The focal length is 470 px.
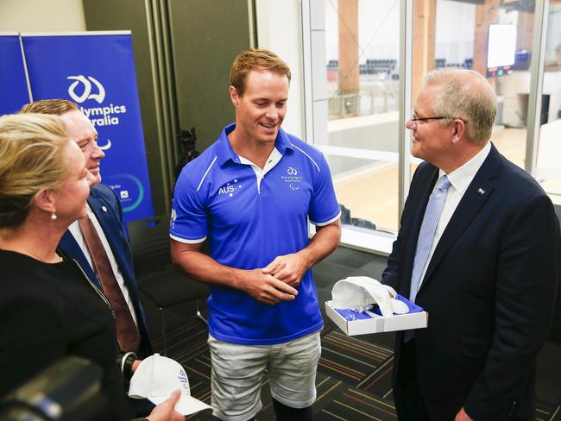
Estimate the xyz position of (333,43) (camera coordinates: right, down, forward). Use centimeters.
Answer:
(56, -176, 500)

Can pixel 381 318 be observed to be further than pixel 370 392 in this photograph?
No

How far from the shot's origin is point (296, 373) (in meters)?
1.88

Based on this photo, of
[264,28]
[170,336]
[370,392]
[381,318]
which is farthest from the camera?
[264,28]

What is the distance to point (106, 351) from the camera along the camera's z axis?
111cm

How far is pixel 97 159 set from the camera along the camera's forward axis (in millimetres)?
1684

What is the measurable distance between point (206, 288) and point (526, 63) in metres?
3.04

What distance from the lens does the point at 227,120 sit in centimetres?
482

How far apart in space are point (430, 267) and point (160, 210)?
4589mm

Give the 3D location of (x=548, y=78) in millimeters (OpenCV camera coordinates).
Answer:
(2039, -1008, 3604)

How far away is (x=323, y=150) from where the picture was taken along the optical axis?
16.5 ft

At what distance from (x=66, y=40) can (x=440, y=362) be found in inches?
145

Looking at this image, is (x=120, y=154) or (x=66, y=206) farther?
(x=120, y=154)

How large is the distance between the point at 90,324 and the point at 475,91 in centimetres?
124

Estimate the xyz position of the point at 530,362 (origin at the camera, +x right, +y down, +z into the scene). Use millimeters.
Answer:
(723, 441, 1370)

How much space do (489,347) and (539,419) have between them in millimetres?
1419

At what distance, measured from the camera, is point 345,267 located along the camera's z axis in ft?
15.0

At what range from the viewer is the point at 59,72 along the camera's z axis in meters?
3.79

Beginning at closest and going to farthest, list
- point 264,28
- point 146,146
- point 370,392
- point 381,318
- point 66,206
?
point 66,206, point 381,318, point 370,392, point 264,28, point 146,146

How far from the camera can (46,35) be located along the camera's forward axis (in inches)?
146

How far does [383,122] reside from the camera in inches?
210

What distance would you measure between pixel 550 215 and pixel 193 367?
97.5 inches

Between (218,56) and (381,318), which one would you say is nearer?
(381,318)
